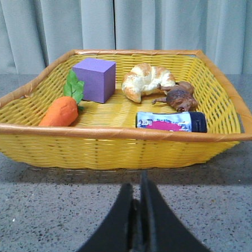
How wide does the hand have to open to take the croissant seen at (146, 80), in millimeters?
62 mm

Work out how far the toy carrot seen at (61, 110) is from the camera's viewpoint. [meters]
0.383 m

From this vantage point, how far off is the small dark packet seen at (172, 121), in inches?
12.1 in

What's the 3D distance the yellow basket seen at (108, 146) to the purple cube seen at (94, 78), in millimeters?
241 mm

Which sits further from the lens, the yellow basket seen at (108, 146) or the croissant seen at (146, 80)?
the croissant

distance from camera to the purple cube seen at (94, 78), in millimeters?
476 mm

